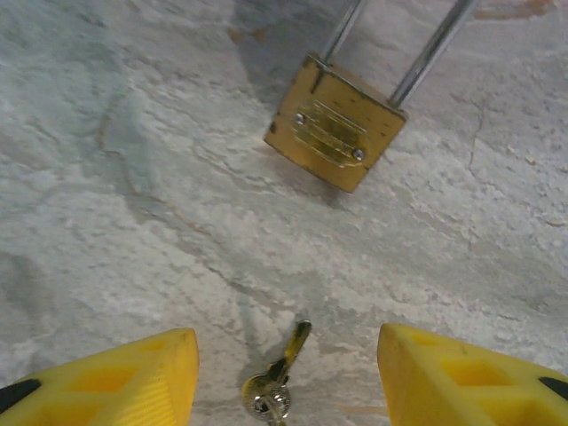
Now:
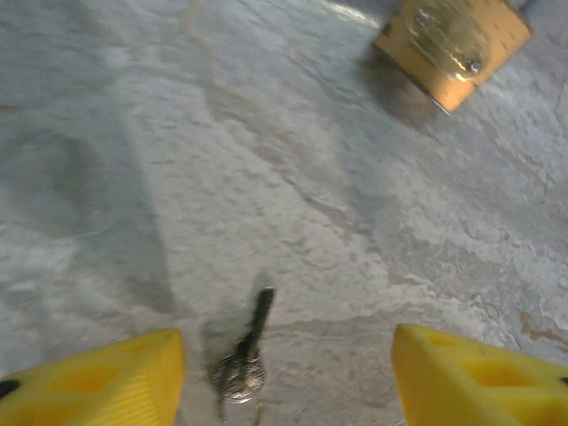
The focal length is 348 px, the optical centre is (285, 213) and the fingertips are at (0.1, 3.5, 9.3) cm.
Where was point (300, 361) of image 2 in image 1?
out of view
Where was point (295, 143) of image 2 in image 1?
[213, 234]
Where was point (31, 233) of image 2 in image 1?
out of view
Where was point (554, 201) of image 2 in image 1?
[480, 255]
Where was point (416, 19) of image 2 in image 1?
[294, 119]
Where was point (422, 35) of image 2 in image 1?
[302, 131]
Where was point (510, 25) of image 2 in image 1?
[382, 117]
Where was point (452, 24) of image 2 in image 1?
[326, 121]
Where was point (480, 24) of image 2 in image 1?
[353, 119]
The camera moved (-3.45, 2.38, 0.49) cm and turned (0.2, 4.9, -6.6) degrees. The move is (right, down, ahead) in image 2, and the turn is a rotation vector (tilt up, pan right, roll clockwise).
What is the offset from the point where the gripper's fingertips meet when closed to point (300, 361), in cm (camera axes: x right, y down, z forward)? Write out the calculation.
In image 1: out of view, so can't triangulate
Depth: about 10.2 cm
Right of the camera = (x - centre x) * depth / focal length = (300 - 285) * 10.2 / 348 = 0.4 cm
Down from the camera = (y - centre y) * depth / focal length = (361 - 213) * 10.2 / 348 = 4.3 cm
From the fingertips = (right, down, depth) - fingertips = (0.4, 4.3, 10.2) - (0.1, 3.5, 9.3) = (0.3, 0.8, 0.9) cm
Between the fingers? maybe
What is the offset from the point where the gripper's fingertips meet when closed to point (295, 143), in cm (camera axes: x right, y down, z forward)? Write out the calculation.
In image 1: (213, 234)
Lens distortion: small
Without the rotation = (213, 234) rotated by (-0.2, -4.9, 6.6) degrees = (179, 225)
Shift in x = 179 - 295 = -116 px
Pixels from centre = 179 - 285 = -106 px
Depth = (focal length * move right - pixels from centre * move ahead) / shift = (348 * (-3.45) - (-106) * 0.49) / (-116) = (-1200.6 - (-51.94)) / (-116) = -1148.66 / (-116) = 9.9 cm
Right of the camera = (x - centre x) * depth / focal length = (295 - 285) * 9.9 / 348 = 0.3 cm
Down from the camera = (y - centre y) * depth / focal length = (143 - 213) * 9.9 / 348 = -2.0 cm
From the fingertips = (right, down, depth) - fingertips = (0.3, -2.0, 9.9) - (0.1, 3.5, 9.3) = (0.2, -5.5, 0.6) cm
Between the fingers? no
